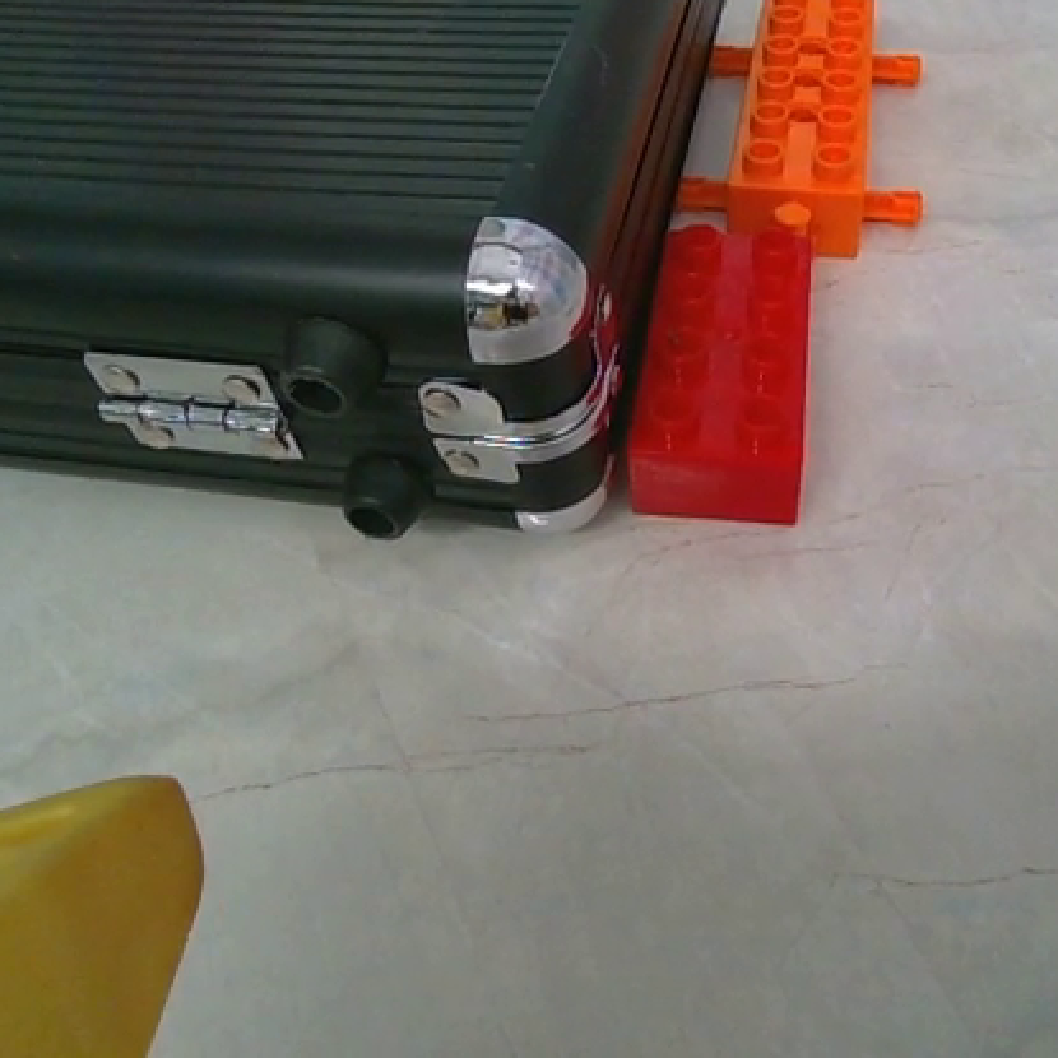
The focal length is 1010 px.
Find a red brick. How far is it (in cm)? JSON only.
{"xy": [727, 370], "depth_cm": 19.2}
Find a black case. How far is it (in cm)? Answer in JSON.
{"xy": [256, 115], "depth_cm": 16.9}
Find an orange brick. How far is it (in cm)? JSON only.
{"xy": [814, 80], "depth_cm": 25.6}
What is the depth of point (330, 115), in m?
0.168
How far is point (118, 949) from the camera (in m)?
0.081
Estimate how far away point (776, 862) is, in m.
0.151
